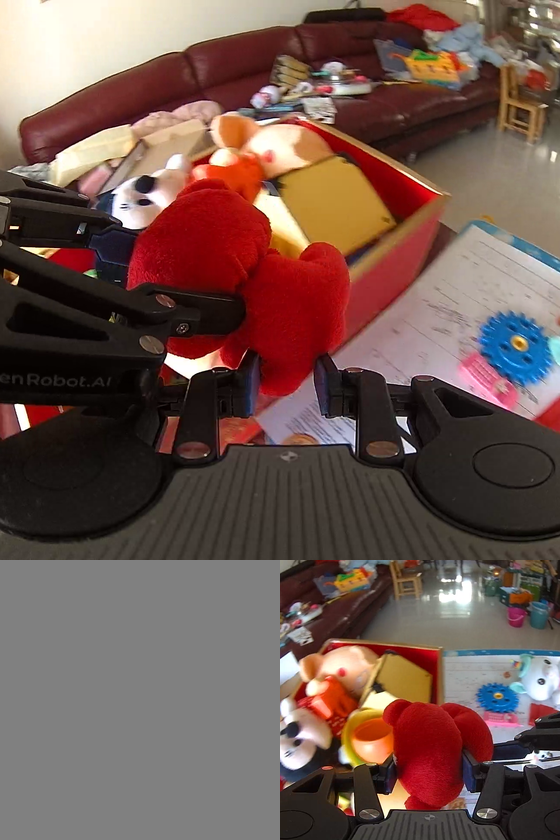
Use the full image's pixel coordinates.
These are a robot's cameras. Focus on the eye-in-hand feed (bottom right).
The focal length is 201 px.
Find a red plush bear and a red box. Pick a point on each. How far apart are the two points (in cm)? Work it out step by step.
Red plush bear: at (433, 748), depth ≈ 11.7 cm
Red box: at (414, 652), depth ≈ 39.4 cm
Gap in the image plane ≈ 14.0 cm
Depth gap = 39.4 − 11.7 = 27.7 cm
Total distance = √(gap in the image plane² + depth gap²) = √(14.0² + 27.7²) = 31.0 cm
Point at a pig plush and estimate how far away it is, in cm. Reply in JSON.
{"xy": [344, 667], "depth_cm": 31.0}
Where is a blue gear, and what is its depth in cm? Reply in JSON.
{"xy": [497, 697], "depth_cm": 54.4}
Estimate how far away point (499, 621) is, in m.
1.885
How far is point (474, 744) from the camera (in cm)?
13.9
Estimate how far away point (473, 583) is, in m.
2.966
